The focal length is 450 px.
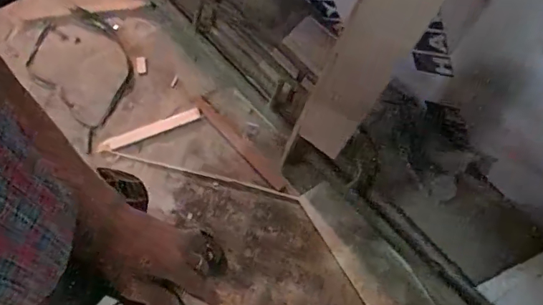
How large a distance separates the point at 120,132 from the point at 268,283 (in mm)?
669

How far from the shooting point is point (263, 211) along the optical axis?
1392mm

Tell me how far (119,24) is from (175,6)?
0.21 metres

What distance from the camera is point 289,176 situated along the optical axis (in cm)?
139.7

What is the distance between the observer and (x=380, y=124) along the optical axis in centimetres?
146.9

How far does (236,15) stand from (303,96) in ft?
1.24

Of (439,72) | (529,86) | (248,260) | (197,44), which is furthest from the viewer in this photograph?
(197,44)

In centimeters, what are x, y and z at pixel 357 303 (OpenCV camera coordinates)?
(25.9, 45.5, 134.1)

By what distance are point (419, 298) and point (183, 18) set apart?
3.860 ft

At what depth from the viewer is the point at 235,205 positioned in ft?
4.60

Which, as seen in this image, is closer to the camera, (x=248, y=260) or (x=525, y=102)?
(x=525, y=102)

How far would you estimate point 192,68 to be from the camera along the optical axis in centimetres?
152.9

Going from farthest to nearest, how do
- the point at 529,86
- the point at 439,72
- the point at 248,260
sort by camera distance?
1. the point at 248,260
2. the point at 439,72
3. the point at 529,86

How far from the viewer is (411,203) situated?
148.5 cm

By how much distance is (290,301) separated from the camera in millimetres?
1351

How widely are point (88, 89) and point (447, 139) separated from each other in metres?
1.22

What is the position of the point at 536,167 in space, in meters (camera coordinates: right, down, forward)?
(0.709, 0.041, 1.198)

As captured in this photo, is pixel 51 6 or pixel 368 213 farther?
pixel 51 6

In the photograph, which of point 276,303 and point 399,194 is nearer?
point 276,303

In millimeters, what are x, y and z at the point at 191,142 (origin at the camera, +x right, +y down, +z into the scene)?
(-257, -31, 1440)

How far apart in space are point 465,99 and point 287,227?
0.64 metres

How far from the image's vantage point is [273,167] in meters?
1.41

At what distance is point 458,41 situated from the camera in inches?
44.89
